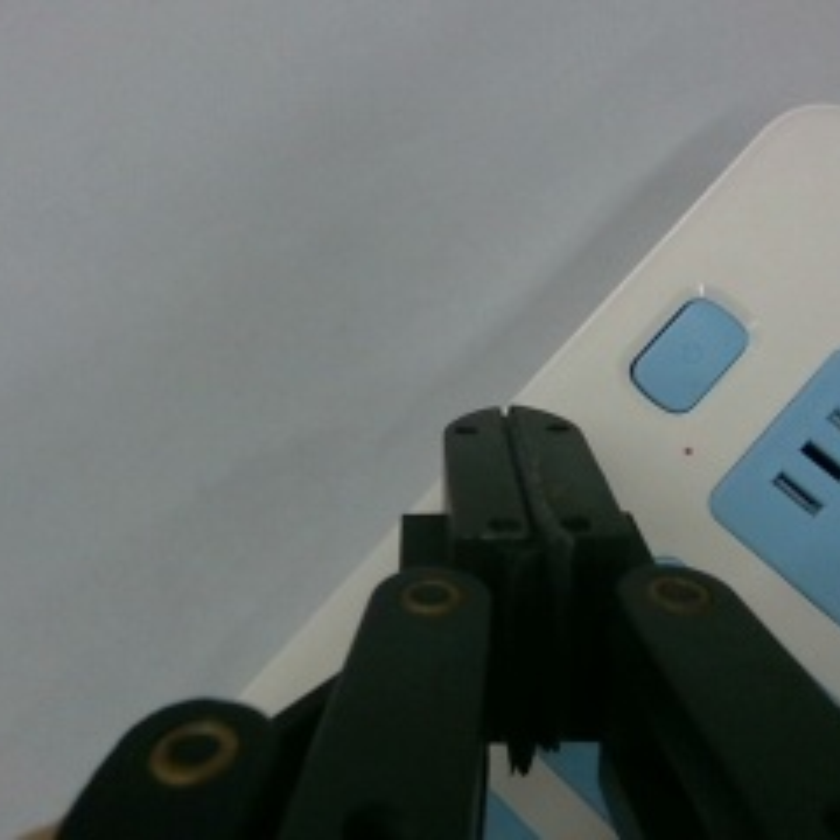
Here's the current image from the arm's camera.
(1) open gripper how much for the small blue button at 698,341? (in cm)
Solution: 1.1 centimetres
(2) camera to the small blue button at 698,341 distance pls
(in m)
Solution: 0.118 metres
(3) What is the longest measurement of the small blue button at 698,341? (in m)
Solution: 0.018 metres
